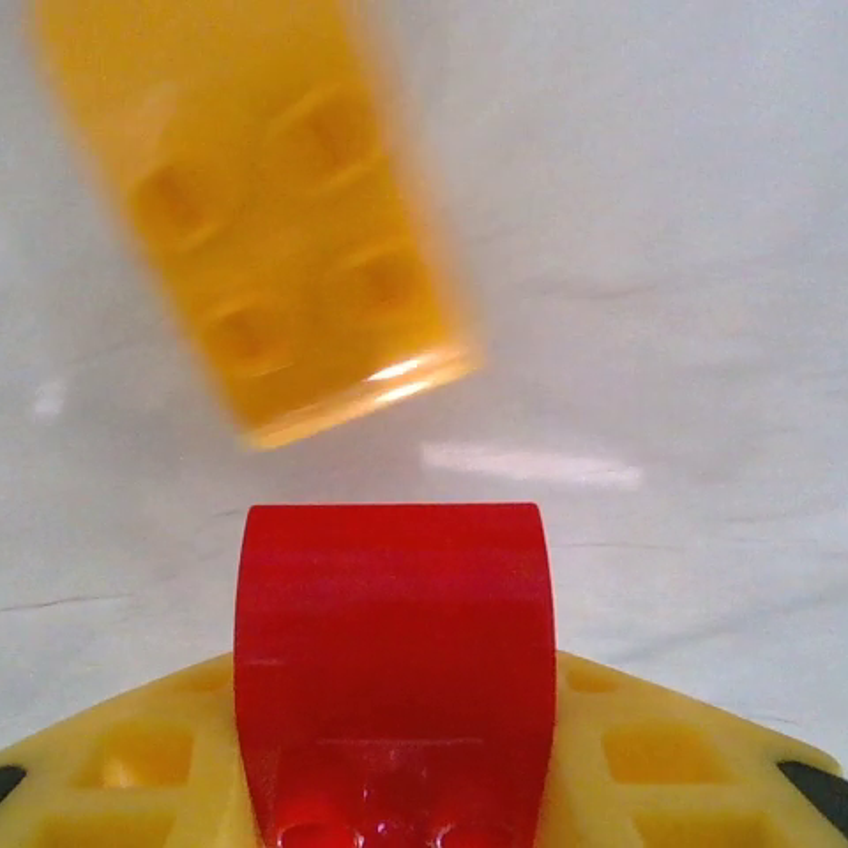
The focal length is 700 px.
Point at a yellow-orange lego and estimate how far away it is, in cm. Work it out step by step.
Pixel: (228, 115)
Edges: (138, 232), (388, 133)
Size in the image = sqrt((388 - 138)**2 + (232 - 133)**2) = 269 px
Actual size ~ 2.7 cm
Depth = focal length * actual size / size in the image = 700 * 2.7 / 269 = 7.0 cm
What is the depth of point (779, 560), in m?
0.139
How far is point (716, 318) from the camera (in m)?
0.109
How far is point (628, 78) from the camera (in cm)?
8.9
